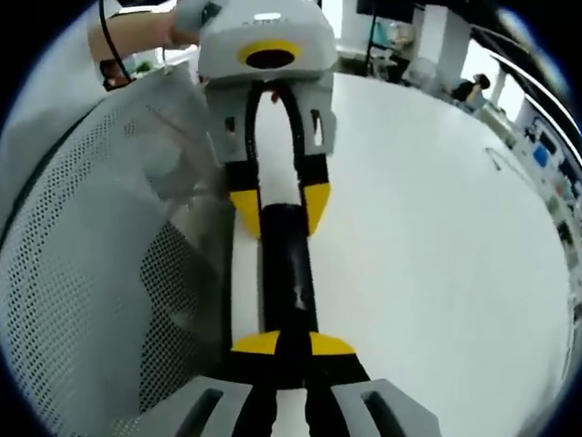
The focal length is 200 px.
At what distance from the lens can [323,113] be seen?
12.5cm

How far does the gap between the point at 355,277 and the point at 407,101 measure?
1.880 ft

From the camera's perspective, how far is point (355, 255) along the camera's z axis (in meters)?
0.165

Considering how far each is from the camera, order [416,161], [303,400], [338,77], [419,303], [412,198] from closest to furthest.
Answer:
[303,400]
[419,303]
[412,198]
[416,161]
[338,77]

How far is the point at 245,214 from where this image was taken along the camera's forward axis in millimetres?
158

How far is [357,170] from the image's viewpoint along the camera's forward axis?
22.9 centimetres

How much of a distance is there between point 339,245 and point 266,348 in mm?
115

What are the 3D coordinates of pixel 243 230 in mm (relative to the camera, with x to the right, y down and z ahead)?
(-44, 11, 178)

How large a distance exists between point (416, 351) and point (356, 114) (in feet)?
1.246

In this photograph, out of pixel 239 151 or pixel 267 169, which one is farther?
pixel 267 169

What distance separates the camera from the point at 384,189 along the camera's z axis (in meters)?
0.212

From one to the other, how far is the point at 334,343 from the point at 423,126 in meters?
0.466

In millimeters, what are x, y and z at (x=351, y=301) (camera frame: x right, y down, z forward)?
(49, 66, 142)

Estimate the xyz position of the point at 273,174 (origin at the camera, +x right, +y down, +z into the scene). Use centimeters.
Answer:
(-2.0, -5.1, 22.3)

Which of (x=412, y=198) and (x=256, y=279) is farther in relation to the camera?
(x=412, y=198)

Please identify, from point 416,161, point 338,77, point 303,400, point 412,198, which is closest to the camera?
point 303,400

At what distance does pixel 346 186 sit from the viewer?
0.697ft

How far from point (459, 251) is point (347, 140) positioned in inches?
8.38

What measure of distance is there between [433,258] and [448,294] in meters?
0.041

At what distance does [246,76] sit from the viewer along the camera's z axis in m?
0.095

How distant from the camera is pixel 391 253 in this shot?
0.544 ft

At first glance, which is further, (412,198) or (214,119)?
(412,198)

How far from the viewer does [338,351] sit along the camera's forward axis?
0.071 m
